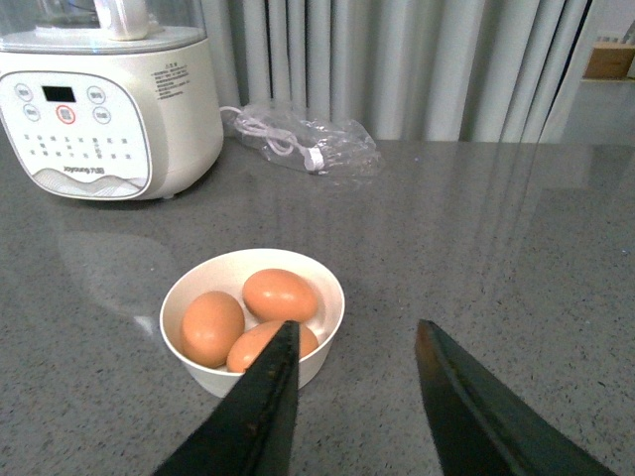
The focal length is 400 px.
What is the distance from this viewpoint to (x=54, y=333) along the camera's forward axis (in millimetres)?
295

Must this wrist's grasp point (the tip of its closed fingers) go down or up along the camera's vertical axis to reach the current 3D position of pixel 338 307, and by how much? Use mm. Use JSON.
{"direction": "down", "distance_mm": 21}

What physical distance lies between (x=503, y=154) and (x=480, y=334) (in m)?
0.42

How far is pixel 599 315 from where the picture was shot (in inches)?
12.40

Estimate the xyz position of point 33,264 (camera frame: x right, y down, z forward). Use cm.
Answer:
(-26.9, 2.0, 36.9)

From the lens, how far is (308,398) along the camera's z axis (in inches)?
9.87

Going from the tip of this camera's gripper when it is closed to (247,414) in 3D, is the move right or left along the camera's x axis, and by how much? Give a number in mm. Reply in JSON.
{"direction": "left", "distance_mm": 20}

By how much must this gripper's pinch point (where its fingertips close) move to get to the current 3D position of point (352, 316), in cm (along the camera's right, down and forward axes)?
(1.9, 3.6, 21.3)

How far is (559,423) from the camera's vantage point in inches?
9.36

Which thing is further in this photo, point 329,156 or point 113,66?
point 329,156

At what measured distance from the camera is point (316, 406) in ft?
0.81

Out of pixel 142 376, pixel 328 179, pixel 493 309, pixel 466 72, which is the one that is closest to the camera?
pixel 142 376

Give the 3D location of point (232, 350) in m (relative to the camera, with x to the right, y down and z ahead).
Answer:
(-0.052, 0.065, 0.239)

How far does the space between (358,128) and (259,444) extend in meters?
0.53

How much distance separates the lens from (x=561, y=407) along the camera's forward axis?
247mm

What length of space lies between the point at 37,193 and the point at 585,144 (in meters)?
0.82

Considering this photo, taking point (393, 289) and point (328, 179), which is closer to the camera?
point (393, 289)

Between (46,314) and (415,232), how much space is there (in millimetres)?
345

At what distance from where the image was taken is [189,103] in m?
0.43

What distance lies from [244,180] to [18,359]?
0.32m

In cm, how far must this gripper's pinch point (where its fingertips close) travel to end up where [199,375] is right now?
15.5

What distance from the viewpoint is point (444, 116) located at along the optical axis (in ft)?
2.11

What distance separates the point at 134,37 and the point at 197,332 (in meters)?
0.31

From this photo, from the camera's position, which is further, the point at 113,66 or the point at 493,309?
the point at 113,66

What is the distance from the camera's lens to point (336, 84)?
0.62 m

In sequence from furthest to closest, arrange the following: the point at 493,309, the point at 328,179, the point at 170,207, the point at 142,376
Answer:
1. the point at 328,179
2. the point at 170,207
3. the point at 493,309
4. the point at 142,376

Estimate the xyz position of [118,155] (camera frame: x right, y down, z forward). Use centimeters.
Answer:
(-20.3, -9.0, 40.0)
